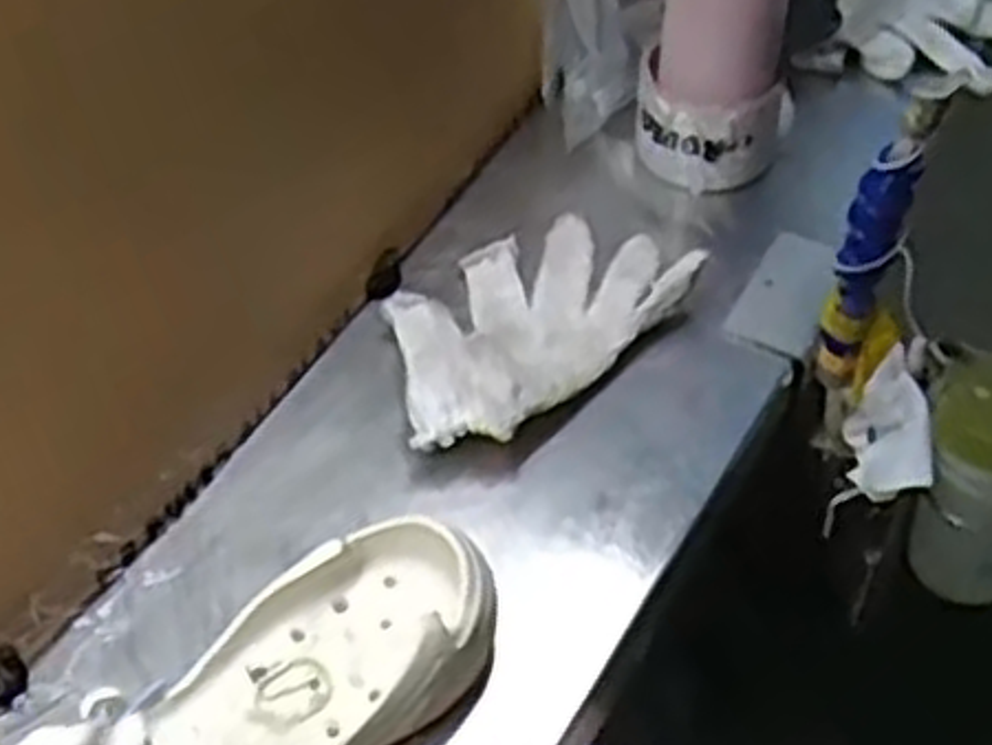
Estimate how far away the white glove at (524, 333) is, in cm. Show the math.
Endpoints: (405, 410), (706, 251)
Physical size ≈ 17.4 cm
Size in pixels = sqrt((706 - 405)^2 + (410 - 251)^2) = 340 px
Focal length ≈ 1460 px
Depth = focal length * physical size / size in pixels = 1460 * 17.4 / 340 = 74.7 cm
